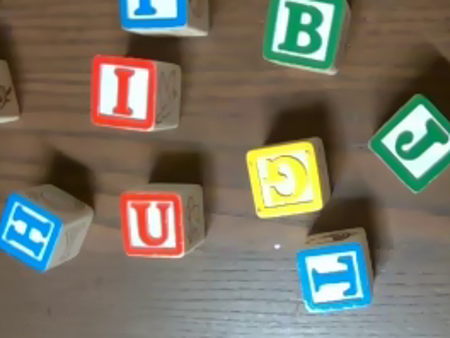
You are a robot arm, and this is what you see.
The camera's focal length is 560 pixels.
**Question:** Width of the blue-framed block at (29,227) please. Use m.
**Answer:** 0.030 meters

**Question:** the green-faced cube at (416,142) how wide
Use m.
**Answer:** 0.029 meters

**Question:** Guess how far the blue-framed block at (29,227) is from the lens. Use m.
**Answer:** 0.267 meters

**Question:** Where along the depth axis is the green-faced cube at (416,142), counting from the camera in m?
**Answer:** 0.229 meters

